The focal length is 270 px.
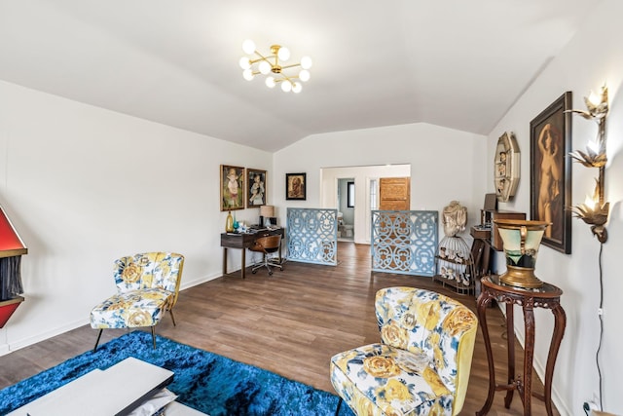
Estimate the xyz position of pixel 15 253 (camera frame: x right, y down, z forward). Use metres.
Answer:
(-2.42, 0.37, 2.23)

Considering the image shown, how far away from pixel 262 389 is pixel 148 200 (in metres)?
2.90

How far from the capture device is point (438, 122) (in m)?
4.58

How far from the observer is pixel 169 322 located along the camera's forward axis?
307 cm

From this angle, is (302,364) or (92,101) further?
(92,101)

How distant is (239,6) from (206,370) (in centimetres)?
277

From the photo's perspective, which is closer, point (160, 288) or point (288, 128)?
point (160, 288)

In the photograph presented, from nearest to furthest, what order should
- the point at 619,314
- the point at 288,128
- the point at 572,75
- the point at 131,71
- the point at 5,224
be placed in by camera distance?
the point at 619,314 < the point at 572,75 < the point at 5,224 < the point at 131,71 < the point at 288,128

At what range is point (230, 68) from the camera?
2.86 m

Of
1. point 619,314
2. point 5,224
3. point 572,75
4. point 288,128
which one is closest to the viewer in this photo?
point 619,314

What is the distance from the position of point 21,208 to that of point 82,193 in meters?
0.51

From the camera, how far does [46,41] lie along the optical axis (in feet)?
7.09

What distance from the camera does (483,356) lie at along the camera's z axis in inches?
96.7

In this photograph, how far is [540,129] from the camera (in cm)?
216

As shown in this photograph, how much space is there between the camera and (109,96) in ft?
9.87

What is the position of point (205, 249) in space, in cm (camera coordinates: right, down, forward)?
(-180, 71, 466)

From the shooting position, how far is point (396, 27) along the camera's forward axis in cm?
210

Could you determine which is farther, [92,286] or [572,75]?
[92,286]

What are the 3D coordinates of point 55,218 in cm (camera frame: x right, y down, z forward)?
(-262, 11, 280)

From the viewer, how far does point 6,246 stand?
221 cm

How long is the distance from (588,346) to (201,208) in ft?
15.1

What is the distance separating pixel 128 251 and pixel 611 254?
14.4 feet

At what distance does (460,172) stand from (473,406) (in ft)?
12.5
